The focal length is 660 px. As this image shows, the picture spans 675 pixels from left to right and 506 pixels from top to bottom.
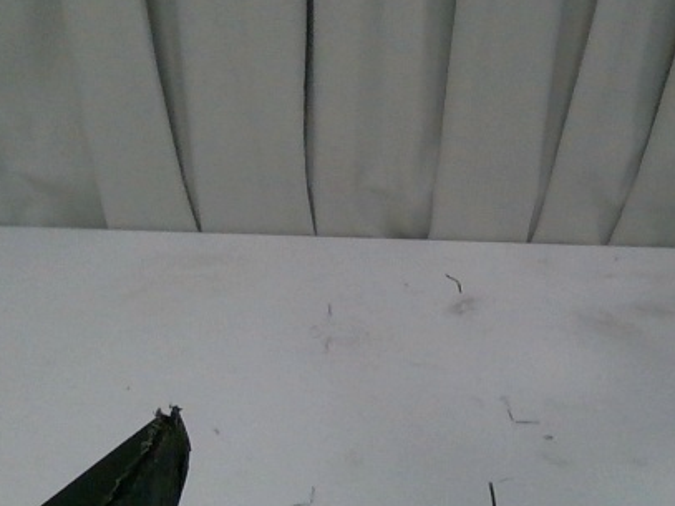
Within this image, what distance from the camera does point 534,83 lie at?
1.932 feet

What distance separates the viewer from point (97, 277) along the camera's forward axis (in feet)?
2.11

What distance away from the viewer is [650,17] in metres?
0.55

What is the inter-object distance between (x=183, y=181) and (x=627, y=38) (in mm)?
437

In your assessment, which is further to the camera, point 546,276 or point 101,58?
point 546,276

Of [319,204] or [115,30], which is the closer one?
[115,30]

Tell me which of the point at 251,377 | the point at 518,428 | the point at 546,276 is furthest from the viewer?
the point at 546,276

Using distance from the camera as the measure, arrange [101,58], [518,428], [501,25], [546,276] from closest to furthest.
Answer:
[518,428], [501,25], [101,58], [546,276]

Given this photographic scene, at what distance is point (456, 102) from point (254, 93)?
18.4cm

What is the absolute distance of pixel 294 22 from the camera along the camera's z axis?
574 mm

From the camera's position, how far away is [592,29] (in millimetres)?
554

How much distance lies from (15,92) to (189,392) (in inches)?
13.69

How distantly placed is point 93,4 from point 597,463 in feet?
1.76

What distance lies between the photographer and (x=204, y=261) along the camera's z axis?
2.193 ft

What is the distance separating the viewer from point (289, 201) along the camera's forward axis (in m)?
0.68

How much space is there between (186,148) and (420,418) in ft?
1.18

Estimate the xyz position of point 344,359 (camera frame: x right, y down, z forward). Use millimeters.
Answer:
(6, 86, 533)

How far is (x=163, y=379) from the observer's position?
1.691ft

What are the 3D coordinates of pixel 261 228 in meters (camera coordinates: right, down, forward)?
(-0.080, -0.026, 0.710)

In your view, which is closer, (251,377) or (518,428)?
(518,428)

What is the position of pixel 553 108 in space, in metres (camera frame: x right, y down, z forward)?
(0.202, -0.135, 0.610)

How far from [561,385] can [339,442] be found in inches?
7.17

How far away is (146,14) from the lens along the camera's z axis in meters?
0.58
